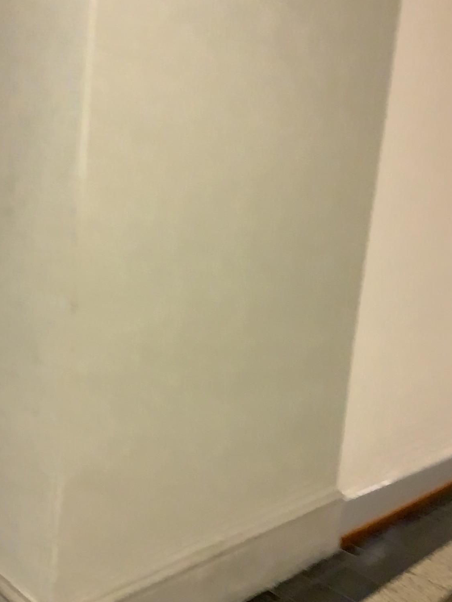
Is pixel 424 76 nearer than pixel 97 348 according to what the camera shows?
No

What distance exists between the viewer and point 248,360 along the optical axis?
2198mm

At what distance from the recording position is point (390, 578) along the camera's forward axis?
8.82 feet

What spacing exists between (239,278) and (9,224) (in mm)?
734

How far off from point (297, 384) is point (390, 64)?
1.32 meters

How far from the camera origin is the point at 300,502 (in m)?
2.59

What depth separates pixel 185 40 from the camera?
1.78 m

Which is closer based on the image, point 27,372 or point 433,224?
point 27,372

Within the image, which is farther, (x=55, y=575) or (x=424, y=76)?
(x=424, y=76)

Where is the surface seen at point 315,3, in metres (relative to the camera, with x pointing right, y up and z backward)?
(0.30, 0.98, -2.15)

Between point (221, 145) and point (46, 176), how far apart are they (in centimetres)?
52

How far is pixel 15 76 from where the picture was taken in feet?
6.26

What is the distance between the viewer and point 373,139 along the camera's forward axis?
8.43 feet

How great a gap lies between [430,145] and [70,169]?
1840 mm

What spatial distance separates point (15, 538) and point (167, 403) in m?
0.63

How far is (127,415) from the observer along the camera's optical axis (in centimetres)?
184

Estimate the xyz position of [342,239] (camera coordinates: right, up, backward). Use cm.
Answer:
(46, 24, -252)

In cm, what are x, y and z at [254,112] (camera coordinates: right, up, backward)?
(9, 59, -203)

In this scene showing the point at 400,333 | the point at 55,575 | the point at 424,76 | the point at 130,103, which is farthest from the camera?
the point at 400,333

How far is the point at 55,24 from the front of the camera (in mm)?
1755

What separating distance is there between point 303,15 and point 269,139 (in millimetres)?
417

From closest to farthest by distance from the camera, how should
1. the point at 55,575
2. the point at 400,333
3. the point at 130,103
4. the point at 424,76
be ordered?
the point at 130,103 < the point at 55,575 < the point at 424,76 < the point at 400,333

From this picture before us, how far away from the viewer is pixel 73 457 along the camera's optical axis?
5.73 feet
